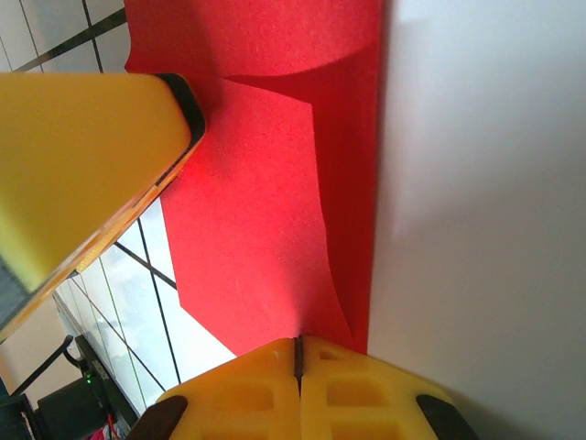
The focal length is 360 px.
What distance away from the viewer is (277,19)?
67 millimetres

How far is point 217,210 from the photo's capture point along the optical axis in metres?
0.105

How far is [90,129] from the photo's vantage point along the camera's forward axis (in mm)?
61

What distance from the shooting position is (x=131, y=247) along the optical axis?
0.605 feet

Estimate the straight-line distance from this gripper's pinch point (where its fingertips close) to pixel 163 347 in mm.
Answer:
135

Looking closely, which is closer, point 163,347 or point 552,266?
point 552,266

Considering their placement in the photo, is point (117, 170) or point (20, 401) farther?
point (20, 401)

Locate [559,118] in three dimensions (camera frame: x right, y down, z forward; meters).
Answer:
(0.031, -0.012, 0.041)

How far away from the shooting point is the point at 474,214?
52 millimetres

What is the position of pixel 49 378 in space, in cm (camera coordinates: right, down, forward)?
(-44.2, 28.0, 65.1)

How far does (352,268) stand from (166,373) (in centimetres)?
18.6

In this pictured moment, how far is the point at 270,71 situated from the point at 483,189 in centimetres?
4.6

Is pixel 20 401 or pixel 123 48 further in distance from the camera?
pixel 20 401

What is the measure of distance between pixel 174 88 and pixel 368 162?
4.4 centimetres

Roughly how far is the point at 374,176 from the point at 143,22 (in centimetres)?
8.6

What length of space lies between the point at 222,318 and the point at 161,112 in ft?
0.257

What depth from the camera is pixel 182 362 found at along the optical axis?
0.182m

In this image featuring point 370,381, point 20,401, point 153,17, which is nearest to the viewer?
point 370,381

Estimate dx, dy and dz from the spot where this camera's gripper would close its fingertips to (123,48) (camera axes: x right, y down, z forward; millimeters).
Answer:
(-58, -93, 26)

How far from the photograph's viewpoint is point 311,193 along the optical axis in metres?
0.074

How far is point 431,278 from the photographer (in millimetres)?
61

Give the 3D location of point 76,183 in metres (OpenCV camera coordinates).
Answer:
(-0.036, -0.007, 0.059)

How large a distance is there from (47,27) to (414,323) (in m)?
0.210

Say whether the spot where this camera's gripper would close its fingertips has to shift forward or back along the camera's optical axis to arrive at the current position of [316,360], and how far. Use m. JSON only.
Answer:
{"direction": "back", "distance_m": 0.017}

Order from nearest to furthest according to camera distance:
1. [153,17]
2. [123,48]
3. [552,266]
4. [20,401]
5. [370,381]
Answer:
[552,266], [370,381], [153,17], [123,48], [20,401]

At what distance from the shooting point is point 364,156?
0.062 metres

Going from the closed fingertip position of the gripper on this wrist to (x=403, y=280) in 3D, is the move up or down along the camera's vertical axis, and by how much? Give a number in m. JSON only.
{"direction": "up", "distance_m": 0.024}
